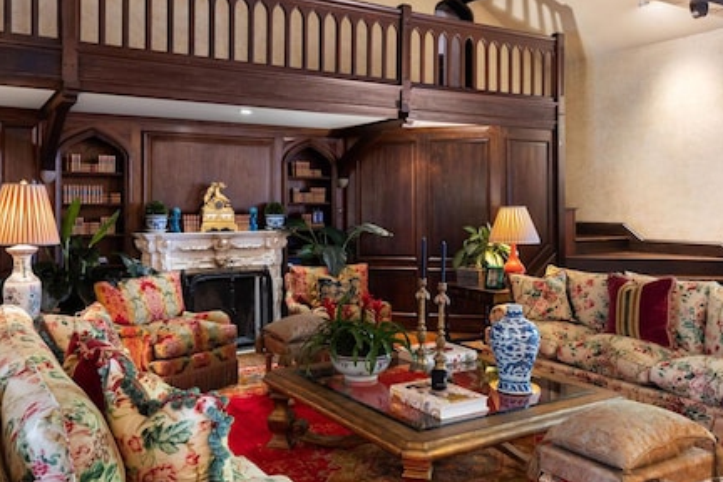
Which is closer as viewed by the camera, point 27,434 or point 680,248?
point 27,434

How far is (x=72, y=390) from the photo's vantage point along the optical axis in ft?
5.76

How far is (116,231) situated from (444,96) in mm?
3406

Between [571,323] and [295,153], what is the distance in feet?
11.5

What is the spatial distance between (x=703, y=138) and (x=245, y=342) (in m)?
5.08

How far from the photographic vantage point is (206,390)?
4.51 metres

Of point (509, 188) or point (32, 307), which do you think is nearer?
point (32, 307)

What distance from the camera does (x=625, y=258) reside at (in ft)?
21.8

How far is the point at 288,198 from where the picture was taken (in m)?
6.94

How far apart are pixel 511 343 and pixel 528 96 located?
416cm

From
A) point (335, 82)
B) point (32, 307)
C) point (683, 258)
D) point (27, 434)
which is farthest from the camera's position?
point (683, 258)

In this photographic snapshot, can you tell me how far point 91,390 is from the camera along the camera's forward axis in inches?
75.6

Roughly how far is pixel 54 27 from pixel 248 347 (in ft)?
11.4

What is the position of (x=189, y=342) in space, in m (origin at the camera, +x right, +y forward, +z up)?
(-1.23, 4.47, -0.72)

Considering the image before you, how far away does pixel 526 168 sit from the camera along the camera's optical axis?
6.89m

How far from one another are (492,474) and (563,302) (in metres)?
1.93

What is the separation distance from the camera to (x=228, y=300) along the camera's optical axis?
6.30 meters

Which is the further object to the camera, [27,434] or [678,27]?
[678,27]

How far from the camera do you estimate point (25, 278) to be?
383cm

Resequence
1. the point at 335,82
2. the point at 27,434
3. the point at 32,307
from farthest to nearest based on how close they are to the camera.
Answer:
the point at 335,82 → the point at 32,307 → the point at 27,434

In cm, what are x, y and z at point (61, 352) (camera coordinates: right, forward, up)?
(-142, 293, -53)

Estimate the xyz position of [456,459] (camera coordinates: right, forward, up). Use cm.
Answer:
(49, 338, -114)

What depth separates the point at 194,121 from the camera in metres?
6.17
